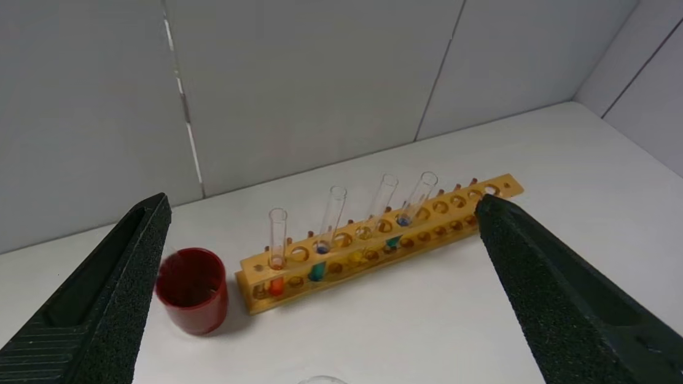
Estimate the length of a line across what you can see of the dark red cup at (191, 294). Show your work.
True span ≈ 10.6 cm
Endpoints: (187, 248), (195, 334)
Span in the image = √((195 − 187)² + (334 − 248)²) = 86 px
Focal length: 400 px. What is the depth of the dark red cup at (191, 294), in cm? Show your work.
Depth = focal length × true span / span in the image = 400 × 10.6 / 86 = 49.3 cm
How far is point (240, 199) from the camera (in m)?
0.65
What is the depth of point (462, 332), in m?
0.51
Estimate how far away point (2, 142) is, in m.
0.45
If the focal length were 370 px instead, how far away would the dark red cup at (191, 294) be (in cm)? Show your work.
Depth = focal length × true span / span in the image = 370 × 10.6 / 86 = 45.6 cm
